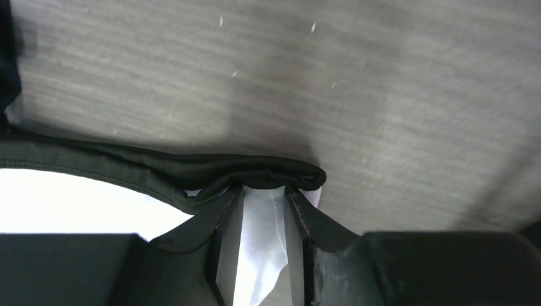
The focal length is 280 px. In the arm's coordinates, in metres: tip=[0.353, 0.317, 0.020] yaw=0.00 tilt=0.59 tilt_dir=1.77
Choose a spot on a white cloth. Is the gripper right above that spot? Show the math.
White cloth: at (53, 203)
Going straight down, the gripper lands at: (261, 189)
Error right in the picture ≈ -0.135 m
Error up in the picture ≈ -0.018 m
Picture right, in the arm's axes = (cos(yaw), sin(yaw)) = (cos(0.00), sin(0.00)) = (1.000, 0.000)
Picture up, in the arm's axes = (-sin(yaw), cos(yaw)) = (0.000, 1.000)
Move = error right · picture right + error up · picture up = -0.135 · (1.000, 0.000) + (-0.018) · (0.000, 1.000) = (-0.135, -0.018) m
Goal = tip + move = (0.353, 0.317) + (-0.135, -0.018) = (0.218, 0.299) m
Distance to move = √((-0.135)² + (-0.018)²) = 0.136 m
Lined up (within 0.02 m)? 0.136 ≥ 0.02, so no
